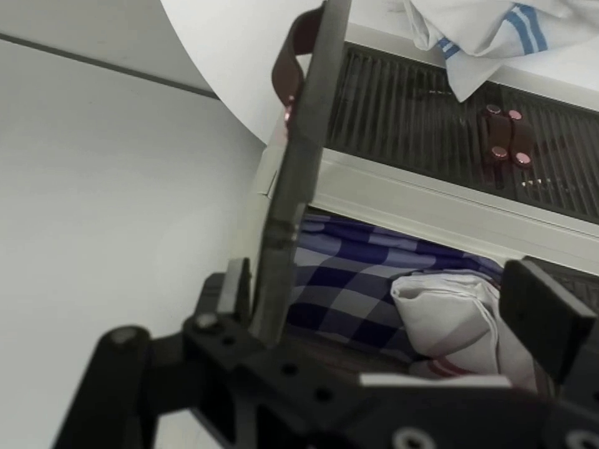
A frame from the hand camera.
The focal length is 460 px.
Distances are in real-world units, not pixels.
Q: Report the point-to-point distance between the spot at pixel (539, 63) and the spot at pixel (127, 214). Roughly is fine. Use a full sentence.
A: A string stretched from the spot at pixel (539, 63) to the spot at pixel (127, 214) would measure 63 cm.
Q: Please determine how far apart the spot at pixel (548, 227) and the spot at pixel (214, 74) are. Roughly is fine. Use a full sentence.
A: A straight line from the spot at pixel (548, 227) to the spot at pixel (214, 74) would be 51 cm long.
Q: Based on this photo, what's the distance between the spot at pixel (59, 35) and the spot at pixel (488, 183)? Roughly is fine. Use a full sentence.
A: The direct distance between the spot at pixel (59, 35) and the spot at pixel (488, 183) works out to 96 cm.
Q: Is the spot at pixel (488, 183) or the spot at pixel (127, 214) the nearer one? Use a full sentence.
A: Depth-wise, of the spot at pixel (488, 183) and the spot at pixel (127, 214), the nearer is the spot at pixel (488, 183).
